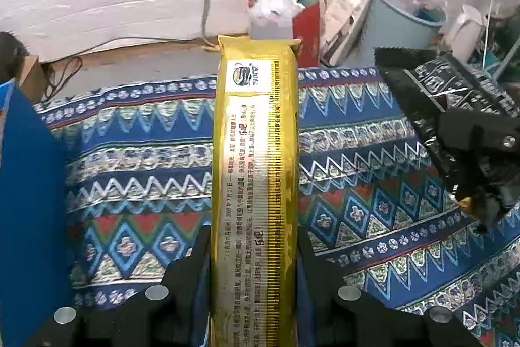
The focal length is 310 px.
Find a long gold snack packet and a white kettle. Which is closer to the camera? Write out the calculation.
Long gold snack packet: at (255, 198), depth ≈ 10.6 cm
White kettle: at (466, 29), depth ≈ 82.0 cm
Depths: 10.6 < 82.0
Answer: long gold snack packet
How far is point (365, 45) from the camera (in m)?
0.868
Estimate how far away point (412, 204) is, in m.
0.300
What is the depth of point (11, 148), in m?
0.174
